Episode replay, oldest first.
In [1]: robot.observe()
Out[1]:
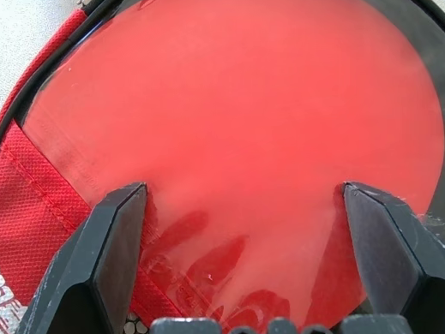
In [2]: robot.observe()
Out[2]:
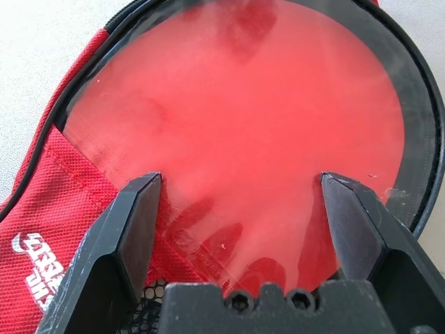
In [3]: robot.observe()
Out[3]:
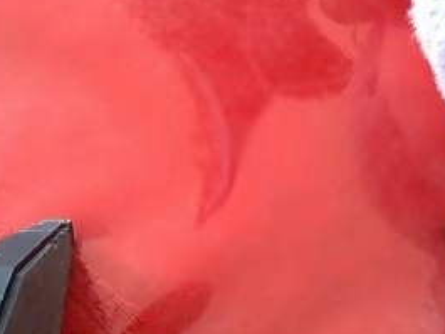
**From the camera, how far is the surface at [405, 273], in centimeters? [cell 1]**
7.8 cm

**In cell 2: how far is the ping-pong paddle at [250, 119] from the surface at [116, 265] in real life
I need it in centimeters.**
8.9 cm

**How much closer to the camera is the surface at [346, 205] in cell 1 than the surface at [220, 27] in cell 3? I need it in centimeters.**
2.6 cm

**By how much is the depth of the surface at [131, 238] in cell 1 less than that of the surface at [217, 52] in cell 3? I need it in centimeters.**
3.8 cm

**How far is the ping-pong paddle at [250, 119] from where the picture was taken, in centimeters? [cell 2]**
13.4 cm

